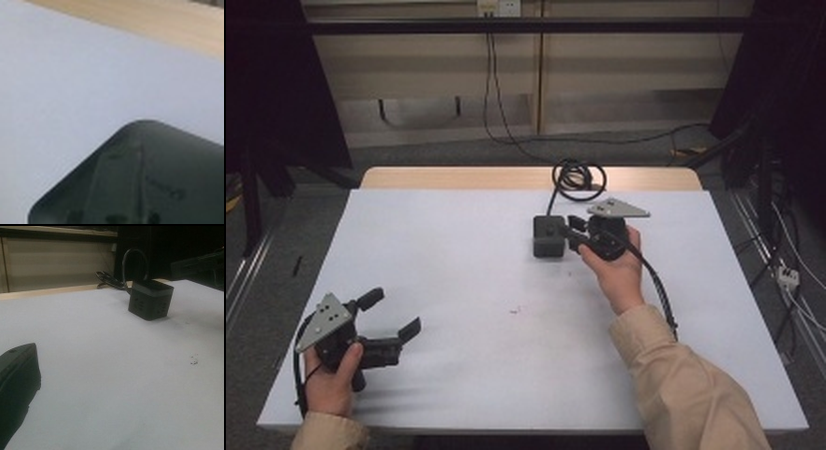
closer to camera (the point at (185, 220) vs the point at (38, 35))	point at (185, 220)
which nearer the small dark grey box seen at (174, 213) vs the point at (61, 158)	small dark grey box seen at (174, 213)
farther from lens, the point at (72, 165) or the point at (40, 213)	point at (72, 165)
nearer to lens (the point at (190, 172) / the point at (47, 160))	point at (190, 172)
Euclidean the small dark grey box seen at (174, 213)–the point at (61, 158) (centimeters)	12.3
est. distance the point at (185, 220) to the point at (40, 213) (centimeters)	4.1
